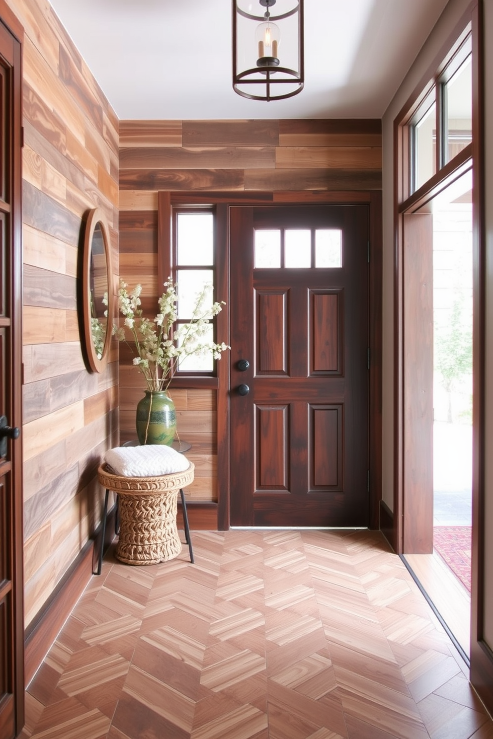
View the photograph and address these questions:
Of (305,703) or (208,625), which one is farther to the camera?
(208,625)

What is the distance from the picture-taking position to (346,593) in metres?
2.62

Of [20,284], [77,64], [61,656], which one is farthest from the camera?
[77,64]

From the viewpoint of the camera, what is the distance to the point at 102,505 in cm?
310

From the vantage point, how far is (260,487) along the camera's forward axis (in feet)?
11.7

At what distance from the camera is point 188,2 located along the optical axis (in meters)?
2.25

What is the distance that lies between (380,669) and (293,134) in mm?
2967

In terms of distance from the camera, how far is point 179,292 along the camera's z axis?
11.6ft

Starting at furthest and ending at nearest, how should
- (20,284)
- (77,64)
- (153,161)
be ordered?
(153,161) → (77,64) → (20,284)

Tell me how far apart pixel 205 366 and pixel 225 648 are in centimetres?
180

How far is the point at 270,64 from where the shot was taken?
78.4 inches

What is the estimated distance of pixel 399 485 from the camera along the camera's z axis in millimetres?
3082

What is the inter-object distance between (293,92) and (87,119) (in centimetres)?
120

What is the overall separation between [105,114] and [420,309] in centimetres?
210

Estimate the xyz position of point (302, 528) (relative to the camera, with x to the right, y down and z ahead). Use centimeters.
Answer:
(36, 102, 354)

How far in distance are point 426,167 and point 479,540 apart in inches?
70.9

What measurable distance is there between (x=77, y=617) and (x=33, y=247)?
1.57 m

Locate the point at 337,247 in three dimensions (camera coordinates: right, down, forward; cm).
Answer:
(58, -78, 351)

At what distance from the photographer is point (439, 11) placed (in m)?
2.32

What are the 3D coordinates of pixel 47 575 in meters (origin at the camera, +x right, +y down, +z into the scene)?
(-0.80, 0.82, 2.21)

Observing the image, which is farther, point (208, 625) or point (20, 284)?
point (208, 625)

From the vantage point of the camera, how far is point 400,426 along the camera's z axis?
3.06 metres

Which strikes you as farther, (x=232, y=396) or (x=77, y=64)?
(x=232, y=396)
